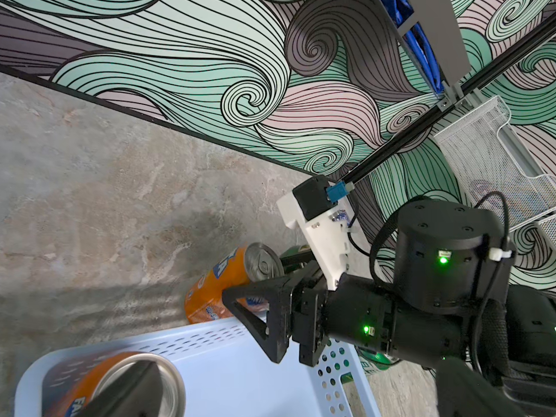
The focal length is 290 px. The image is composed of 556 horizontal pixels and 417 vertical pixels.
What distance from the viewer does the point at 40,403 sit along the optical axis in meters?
0.171

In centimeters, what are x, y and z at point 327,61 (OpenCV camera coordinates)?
(9.5, -25.9, 53.8)

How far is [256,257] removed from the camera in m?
0.302

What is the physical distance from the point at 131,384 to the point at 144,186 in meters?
0.350

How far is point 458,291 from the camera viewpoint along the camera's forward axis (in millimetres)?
200

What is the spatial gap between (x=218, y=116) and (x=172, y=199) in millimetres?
208

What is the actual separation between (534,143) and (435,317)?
66.3 cm

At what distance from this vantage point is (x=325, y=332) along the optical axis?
262 mm

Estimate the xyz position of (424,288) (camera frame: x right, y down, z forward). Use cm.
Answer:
(11.1, 5.6, 20.9)

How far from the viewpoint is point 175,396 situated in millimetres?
186

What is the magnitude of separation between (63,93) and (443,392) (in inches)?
18.89

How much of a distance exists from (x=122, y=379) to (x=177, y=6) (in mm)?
425

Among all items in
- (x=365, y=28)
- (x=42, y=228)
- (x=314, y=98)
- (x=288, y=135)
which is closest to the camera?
(x=42, y=228)

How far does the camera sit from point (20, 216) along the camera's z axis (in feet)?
0.939

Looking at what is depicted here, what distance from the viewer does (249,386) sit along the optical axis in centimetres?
34.6

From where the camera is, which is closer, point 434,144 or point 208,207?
point 208,207

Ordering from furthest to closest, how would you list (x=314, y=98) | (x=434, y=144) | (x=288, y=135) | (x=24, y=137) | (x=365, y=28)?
(x=434, y=144) → (x=288, y=135) → (x=314, y=98) → (x=365, y=28) → (x=24, y=137)

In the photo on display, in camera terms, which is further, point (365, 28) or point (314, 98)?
point (314, 98)

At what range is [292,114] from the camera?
0.621m

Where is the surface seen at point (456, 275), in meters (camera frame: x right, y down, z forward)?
(0.127, 0.044, 0.195)

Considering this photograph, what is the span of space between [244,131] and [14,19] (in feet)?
1.149

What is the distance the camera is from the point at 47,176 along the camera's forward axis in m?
0.321

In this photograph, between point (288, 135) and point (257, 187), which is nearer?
point (257, 187)
